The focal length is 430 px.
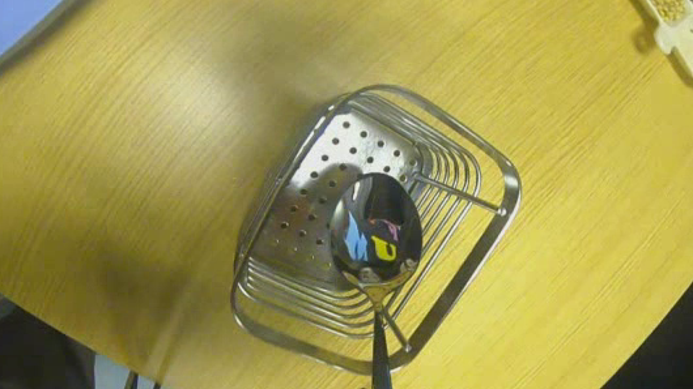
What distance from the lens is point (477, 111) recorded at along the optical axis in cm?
25.0

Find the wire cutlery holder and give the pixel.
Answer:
[458,249]

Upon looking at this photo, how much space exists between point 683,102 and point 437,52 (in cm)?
23.5

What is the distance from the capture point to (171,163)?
8.58 inches

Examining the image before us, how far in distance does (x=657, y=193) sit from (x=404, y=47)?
9.25 inches

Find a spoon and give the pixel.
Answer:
[377, 231]

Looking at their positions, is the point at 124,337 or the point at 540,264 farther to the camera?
the point at 540,264

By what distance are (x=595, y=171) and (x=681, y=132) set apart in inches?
4.77

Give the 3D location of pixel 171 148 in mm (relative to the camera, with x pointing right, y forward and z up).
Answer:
(-92, 217, 34)

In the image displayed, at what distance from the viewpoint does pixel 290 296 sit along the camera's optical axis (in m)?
0.237

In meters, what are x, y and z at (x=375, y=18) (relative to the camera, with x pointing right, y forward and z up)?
(0.013, 0.233, 0.121)

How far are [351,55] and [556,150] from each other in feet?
0.484

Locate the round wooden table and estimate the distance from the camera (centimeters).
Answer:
[326, 3], 22.6 centimeters

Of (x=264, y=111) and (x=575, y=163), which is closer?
(x=264, y=111)

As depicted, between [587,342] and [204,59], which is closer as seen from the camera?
[204,59]

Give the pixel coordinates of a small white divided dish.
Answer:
(689, 16)

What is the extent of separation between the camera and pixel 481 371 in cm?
26.6

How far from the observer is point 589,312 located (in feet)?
0.918

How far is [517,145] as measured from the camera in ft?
0.845

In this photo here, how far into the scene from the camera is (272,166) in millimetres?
230

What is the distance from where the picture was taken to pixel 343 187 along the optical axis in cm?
23.8
